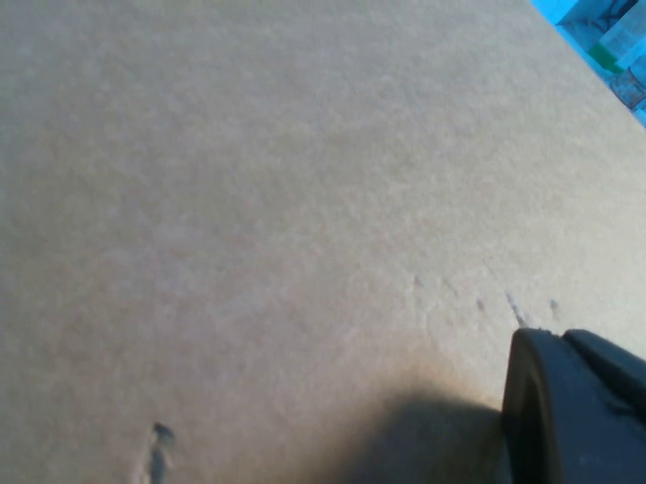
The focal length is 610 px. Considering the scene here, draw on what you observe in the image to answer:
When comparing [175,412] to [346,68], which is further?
[346,68]

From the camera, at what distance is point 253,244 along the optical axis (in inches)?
5.05

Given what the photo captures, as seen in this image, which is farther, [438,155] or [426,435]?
[438,155]

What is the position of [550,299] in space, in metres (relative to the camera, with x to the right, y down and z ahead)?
(0.059, 0.014, 0.163)

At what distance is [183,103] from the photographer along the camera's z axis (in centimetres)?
14.2

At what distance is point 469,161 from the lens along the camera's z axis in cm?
18.1

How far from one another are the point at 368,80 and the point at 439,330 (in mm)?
81

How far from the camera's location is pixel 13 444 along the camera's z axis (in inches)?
3.52

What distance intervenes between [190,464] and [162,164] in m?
0.06

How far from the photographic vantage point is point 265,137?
0.15 metres

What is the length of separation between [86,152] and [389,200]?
0.237 feet

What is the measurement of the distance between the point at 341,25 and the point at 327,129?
0.05m

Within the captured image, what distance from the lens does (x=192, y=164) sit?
13.3 cm

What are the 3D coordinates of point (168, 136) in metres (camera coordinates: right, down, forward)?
(-0.034, -0.024, 0.135)

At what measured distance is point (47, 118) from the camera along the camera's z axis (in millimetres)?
123

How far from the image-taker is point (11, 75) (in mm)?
125

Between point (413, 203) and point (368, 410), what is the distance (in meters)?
0.06

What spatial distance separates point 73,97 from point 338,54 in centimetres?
8.0

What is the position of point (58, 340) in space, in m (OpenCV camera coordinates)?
(-0.043, 0.015, 0.100)

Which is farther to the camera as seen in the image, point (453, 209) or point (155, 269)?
point (453, 209)

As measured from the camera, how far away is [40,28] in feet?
0.44
